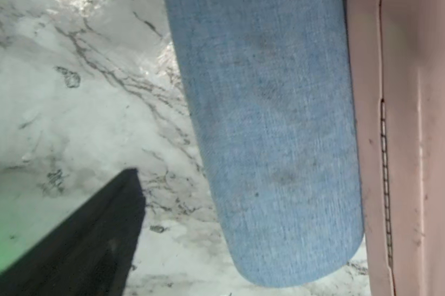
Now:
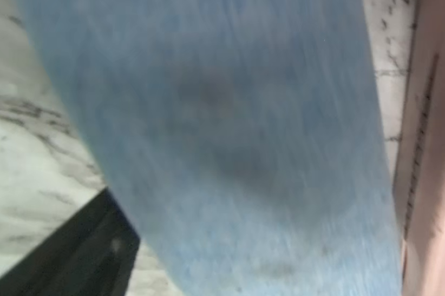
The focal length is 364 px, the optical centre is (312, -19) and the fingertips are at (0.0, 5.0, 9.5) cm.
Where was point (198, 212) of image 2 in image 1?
[241, 125]
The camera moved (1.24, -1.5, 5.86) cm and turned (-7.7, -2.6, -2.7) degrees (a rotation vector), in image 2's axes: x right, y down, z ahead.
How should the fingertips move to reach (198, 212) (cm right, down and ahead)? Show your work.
In image 1: (241, 125)
Lens distortion: small
With the camera's turn undone = (241, 125) rotated by (7.7, 2.6, 2.7) degrees = (255, 67)
Shift in y = 67 - 212 = -145 px
Pixels from centre = 67 - (-19) = 86 px
Depth = (focal length * move down - pixels from centre * move ahead) / shift = (364 * (-1.5) - 86 * 5.86) / (-145) = (-546 - 503.96) / (-145) = -1049.96 / (-145) = 7.2 cm
Right of the camera ~ -2.3 cm
Down from the camera ~ 4.3 cm
Offset = (right, down, depth) - fingertips = (-2.3, 4.3, 7.2) - (0.0, 5.0, 9.5) = (-2.3, -0.7, -2.3) cm
Between the fingers? maybe
